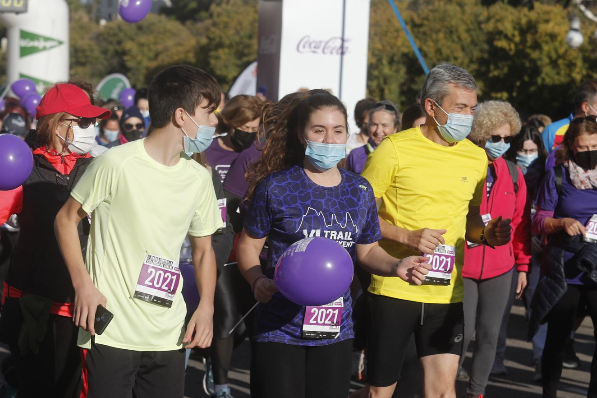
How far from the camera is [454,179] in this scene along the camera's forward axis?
486 centimetres

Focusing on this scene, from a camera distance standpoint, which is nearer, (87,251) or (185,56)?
(87,251)

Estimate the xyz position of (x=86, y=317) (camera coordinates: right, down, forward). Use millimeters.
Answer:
(-771, 430, 3744)

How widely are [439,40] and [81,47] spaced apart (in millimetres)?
40083

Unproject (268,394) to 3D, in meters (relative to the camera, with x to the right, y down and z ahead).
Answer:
(-0.12, 0.78, 4.13)

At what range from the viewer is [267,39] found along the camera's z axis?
18.6 metres

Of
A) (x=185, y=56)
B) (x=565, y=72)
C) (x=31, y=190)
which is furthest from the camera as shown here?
(x=185, y=56)

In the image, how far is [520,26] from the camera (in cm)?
3919

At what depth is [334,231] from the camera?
420 cm

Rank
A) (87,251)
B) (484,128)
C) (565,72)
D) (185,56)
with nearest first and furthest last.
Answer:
(87,251) < (484,128) < (565,72) < (185,56)

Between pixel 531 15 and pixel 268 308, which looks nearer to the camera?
pixel 268 308

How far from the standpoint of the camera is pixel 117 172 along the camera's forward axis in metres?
3.82

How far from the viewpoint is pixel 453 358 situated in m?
4.84

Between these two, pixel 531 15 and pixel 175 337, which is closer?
pixel 175 337

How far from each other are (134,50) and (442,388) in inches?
2702

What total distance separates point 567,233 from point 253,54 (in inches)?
1958

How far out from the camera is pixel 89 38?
79.0 metres

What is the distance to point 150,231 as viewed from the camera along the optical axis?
3.86 metres

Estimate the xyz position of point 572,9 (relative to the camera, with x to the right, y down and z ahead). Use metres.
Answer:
(10.21, -7.07, 38.95)

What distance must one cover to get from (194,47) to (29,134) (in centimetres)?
5898

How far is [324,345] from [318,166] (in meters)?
0.73

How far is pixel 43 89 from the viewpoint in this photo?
1963cm

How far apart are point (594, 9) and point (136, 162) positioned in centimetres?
5081
